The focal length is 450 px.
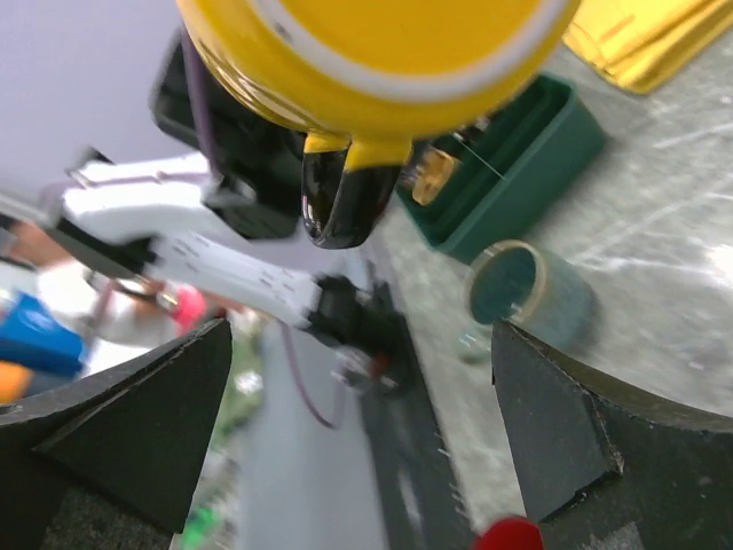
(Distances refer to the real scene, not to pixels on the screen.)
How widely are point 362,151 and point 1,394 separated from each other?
8.767 feet

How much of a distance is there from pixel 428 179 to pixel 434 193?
0.04 m

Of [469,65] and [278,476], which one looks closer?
[469,65]

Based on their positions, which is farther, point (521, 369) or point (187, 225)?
point (187, 225)

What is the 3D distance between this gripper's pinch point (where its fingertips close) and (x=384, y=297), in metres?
0.57

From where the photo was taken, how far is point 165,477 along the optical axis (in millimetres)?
103

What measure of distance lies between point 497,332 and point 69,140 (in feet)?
2.67

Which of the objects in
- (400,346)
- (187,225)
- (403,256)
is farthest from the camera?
(403,256)

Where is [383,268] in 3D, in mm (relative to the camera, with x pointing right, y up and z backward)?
(13, 7, -767)

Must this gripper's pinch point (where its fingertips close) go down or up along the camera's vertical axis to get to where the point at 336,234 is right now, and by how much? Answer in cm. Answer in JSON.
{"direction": "up", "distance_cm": 2.9}

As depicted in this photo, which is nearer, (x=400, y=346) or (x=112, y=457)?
(x=112, y=457)

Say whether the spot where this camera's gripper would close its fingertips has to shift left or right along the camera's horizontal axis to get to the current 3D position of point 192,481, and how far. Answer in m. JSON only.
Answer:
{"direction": "left", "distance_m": 0.043}

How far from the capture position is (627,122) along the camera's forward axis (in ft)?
1.62

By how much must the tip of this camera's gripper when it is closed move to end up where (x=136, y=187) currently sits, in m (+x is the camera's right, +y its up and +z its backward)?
(-0.201, 0.093, -0.237)

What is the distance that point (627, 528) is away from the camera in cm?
7.0

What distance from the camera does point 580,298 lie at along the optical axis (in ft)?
1.36

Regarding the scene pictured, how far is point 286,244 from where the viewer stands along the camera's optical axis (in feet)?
2.96

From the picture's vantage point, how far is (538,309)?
1.294 feet

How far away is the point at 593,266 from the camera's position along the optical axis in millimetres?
455

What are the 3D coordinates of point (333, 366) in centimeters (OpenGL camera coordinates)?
(-7.1, -15.8, -76.5)

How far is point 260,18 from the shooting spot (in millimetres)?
72

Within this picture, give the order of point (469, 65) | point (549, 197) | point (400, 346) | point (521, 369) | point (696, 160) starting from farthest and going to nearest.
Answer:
point (400, 346)
point (549, 197)
point (696, 160)
point (521, 369)
point (469, 65)

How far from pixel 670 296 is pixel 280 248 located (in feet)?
2.25

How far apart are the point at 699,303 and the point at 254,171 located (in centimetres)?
36.5

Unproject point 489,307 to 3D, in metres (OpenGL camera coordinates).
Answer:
(0.119, -0.036, -0.467)

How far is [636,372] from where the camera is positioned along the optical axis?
382 mm
